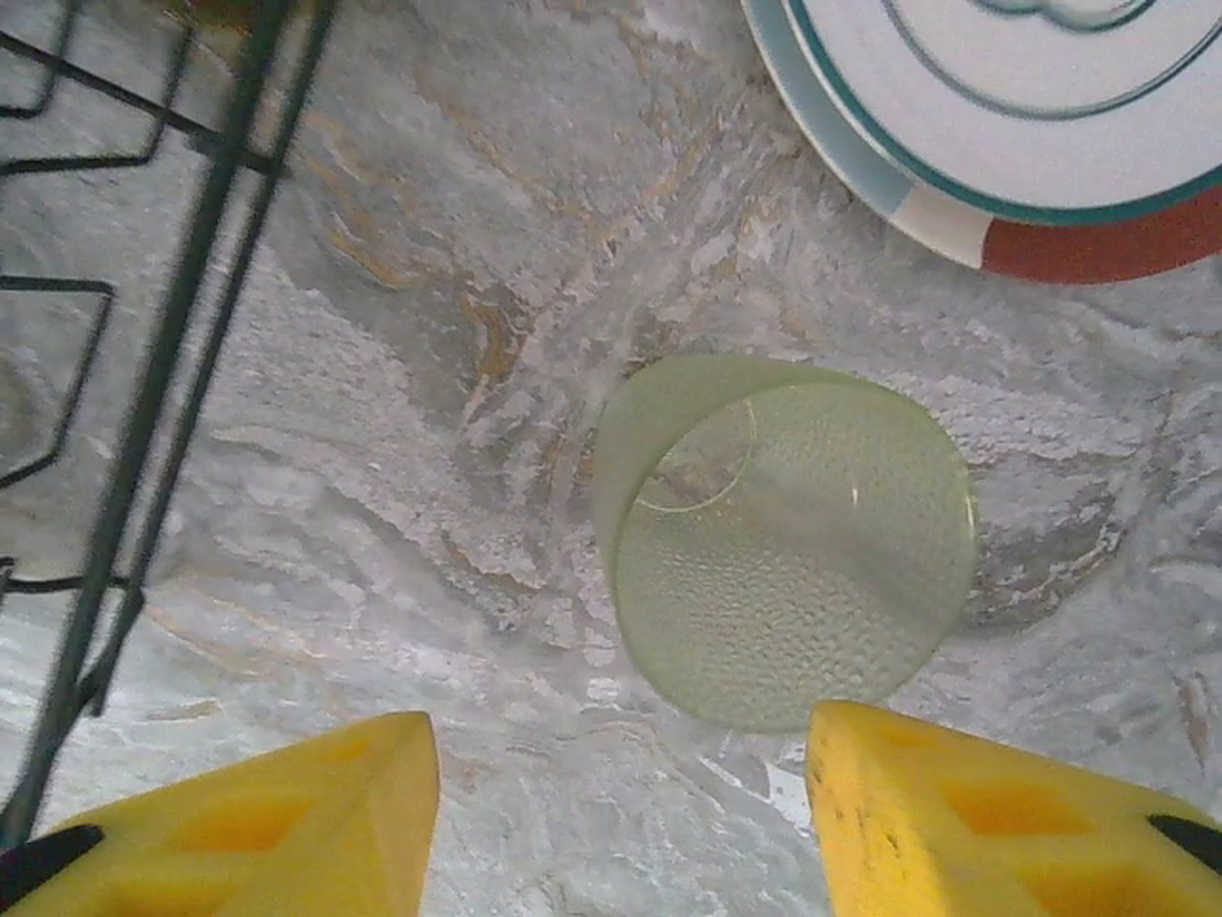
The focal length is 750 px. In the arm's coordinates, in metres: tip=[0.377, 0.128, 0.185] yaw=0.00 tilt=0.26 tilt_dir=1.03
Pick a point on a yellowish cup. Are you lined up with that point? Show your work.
Yellowish cup: pixel (793, 547)
Where the gripper would land: (549, 458)
Offset right in the picture ≈ 0.044 m
Offset up in the picture ≈ 0.004 m
Picture right, in the arm's axes = (cos(yaw), sin(yaw)) = (cos(0.00), sin(0.00)) = (1.000, 0.000)
Picture up, in the arm's axes = (-sin(yaw), cos(yaw)) = (0.000, 1.000)
Move = offset right × picture right + offset up × picture up = 0.044 × (1.000, 0.000) + 0.004 × (0.000, 1.000) = (0.044, 0.004) m
Goal = tip + move = (0.377, 0.128) + (0.044, 0.004) = (0.421, 0.132) m
Distance to move = √(0.044² + 0.004²) = 0.044 m
Lined up (within 0.02 m)? 0.044 ≥ 0.02, so no
